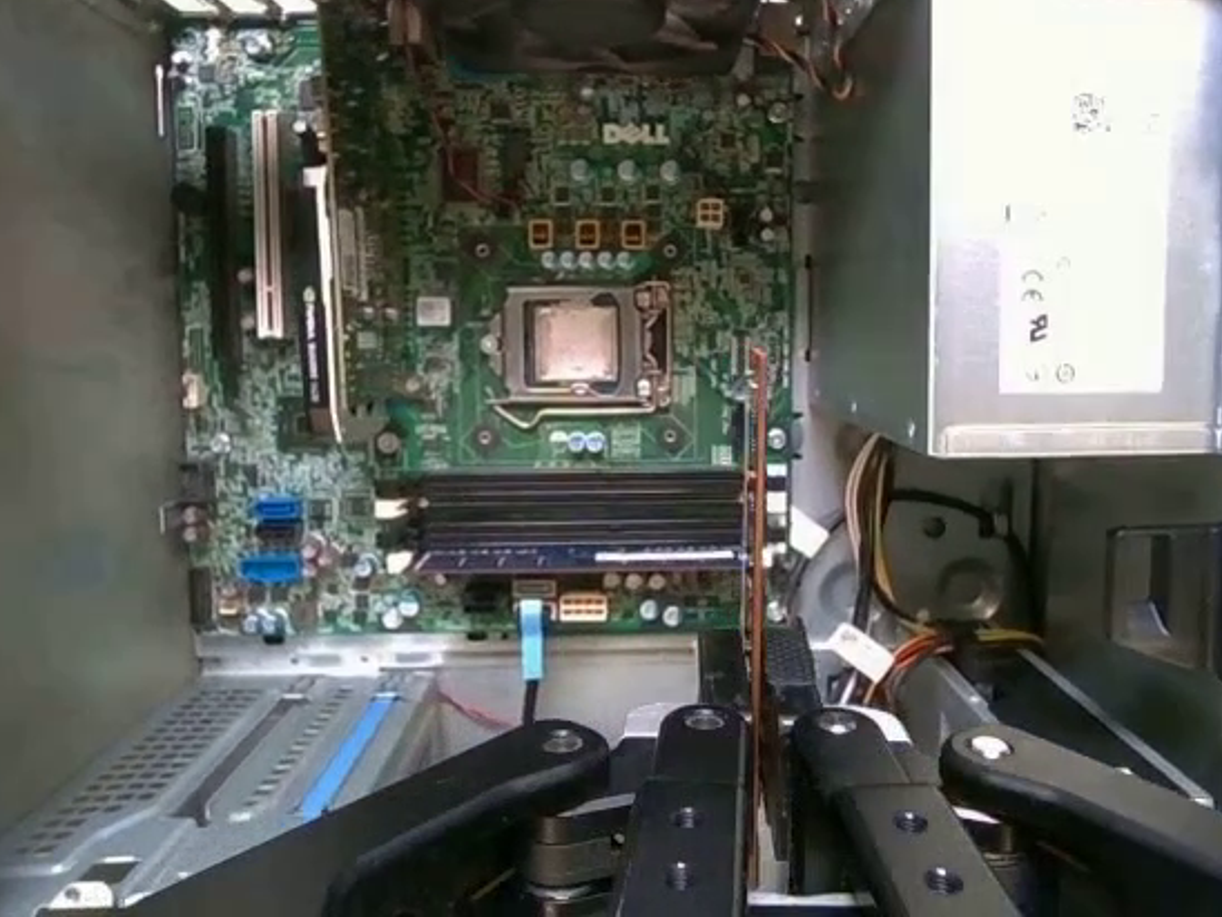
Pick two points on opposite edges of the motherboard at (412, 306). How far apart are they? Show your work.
True size ≈ 24.4 cm
Edges: (182, 305), (791, 308)
Apparent size = √((791 - 182)² + (308 - 305)²) = 609 px
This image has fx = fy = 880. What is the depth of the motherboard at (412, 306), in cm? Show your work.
Distance from the camera = focal length · true size / apparent size = 880 · 24.4 / 609 = 35.3 cm
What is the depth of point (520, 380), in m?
0.352
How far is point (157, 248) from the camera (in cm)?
33.7
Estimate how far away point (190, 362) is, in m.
0.349
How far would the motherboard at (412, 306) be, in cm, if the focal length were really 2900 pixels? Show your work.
Distance from the camera = focal length · true size / apparent size = 2900 · 24.4 / 609 = 116.2 cm
